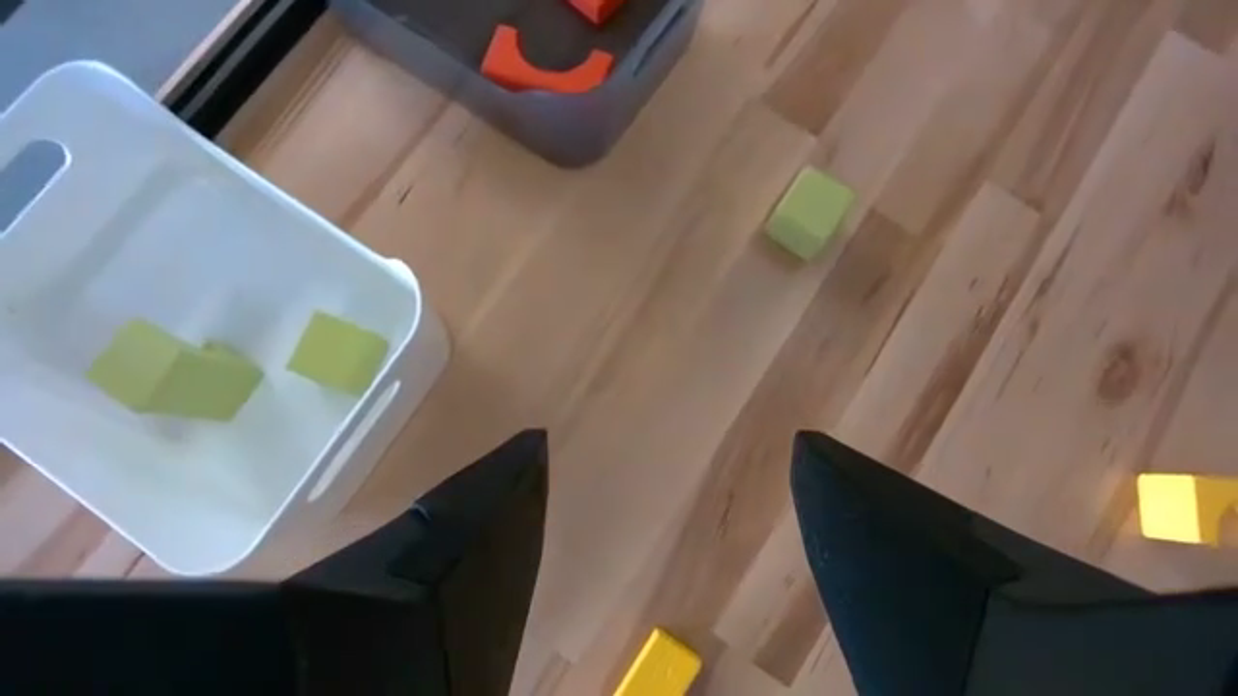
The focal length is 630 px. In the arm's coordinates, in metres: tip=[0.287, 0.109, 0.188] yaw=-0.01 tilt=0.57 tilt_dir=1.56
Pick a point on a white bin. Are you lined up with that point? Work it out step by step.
White bin: at (370, 290)
Where the gripper would land: (646, 482)
Gap right in the picture ≈ -0.141 m
Gap up in the picture ≈ 0.098 m
Picture right, in the arm's axes = (cos(yaw), sin(yaw)) = (cos(-0.01), sin(-0.01)) = (1.000, -0.010)
Picture up, in the arm's axes = (-sin(yaw), cos(yaw)) = (0.010, 1.000)
Move = gap right × picture right + gap up × picture up = -0.141 × (1.000, -0.010) + 0.098 × (0.010, 1.000) = (-0.140, 0.099) m
New position = tip + move = (0.287, 0.109) + (-0.140, 0.099) = (0.147, 0.208) m
Distance to move = √((-0.140)² + 0.099²) = 0.171 m
Lined up (within 0.02 m)? 0.171 ≥ 0.02, so no
